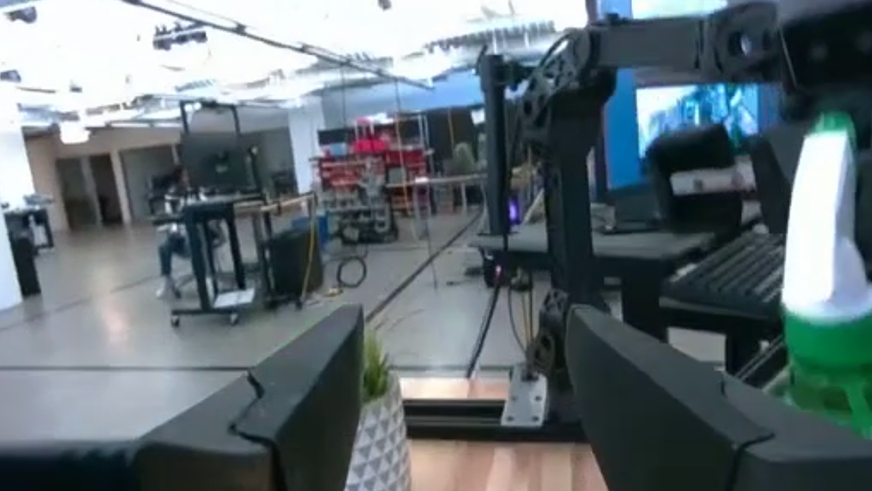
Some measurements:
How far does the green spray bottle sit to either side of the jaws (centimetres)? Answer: 13.5 centimetres right
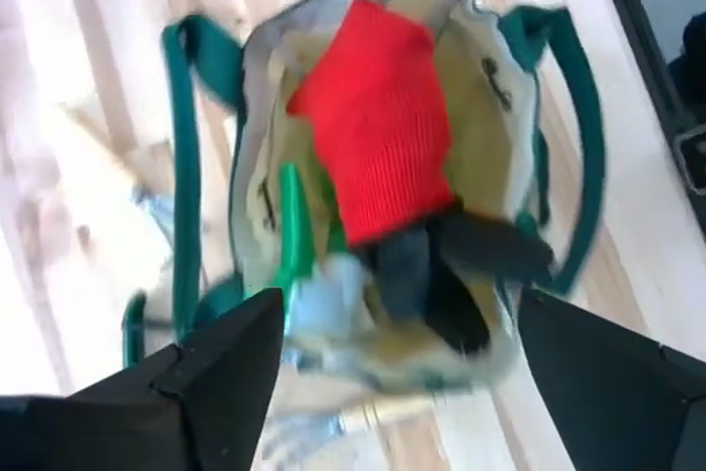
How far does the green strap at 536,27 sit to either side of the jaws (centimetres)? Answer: 6.3 centimetres right
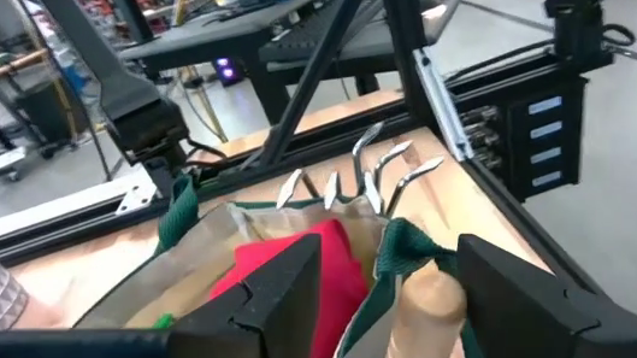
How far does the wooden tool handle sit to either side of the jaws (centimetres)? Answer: 0.8 centimetres right
